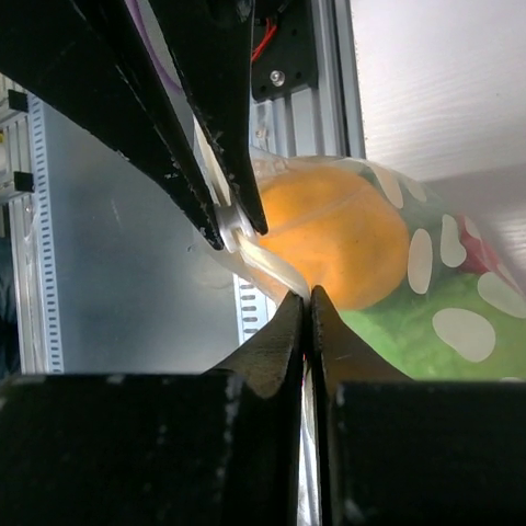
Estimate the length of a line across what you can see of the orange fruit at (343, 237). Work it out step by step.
Physical size ≈ 7.6 cm
Edges: (275, 180), (398, 284)
Apparent size = √((398 - 275)² + (284 - 180)²) = 161 px
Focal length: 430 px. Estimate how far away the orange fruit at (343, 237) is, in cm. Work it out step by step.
Depth = focal length · physical size / apparent size = 430 · 7.6 / 161 = 20.3 cm
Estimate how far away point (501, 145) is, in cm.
31.1
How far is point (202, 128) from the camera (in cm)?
10.3
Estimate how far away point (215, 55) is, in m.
0.084
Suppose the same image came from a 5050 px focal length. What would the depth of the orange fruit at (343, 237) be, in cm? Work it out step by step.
Depth = focal length · physical size / apparent size = 5050 · 7.6 / 161 = 238.4 cm
